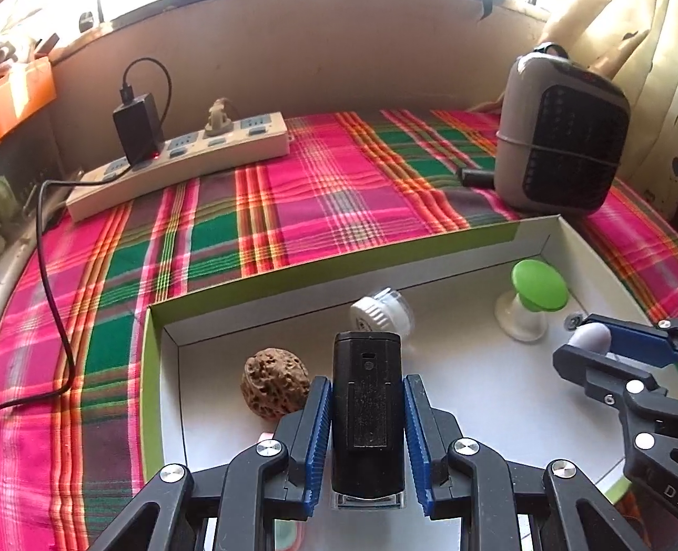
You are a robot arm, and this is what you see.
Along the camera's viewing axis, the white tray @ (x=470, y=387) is one hundred thirty-five millimetres out.
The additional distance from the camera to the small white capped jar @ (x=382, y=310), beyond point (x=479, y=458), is sixty-nine millimetres.
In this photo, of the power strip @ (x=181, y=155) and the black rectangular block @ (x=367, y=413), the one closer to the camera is the black rectangular block.
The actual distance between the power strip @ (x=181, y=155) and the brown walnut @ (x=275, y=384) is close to two hundred sixty-one millimetres.
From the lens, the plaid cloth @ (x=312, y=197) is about two hundred forty-eight millimetres away.
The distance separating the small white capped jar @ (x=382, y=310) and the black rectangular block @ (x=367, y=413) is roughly forty-eight millimetres.
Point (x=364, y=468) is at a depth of eighty-six millimetres.
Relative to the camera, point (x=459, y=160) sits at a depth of three hundred millimetres.
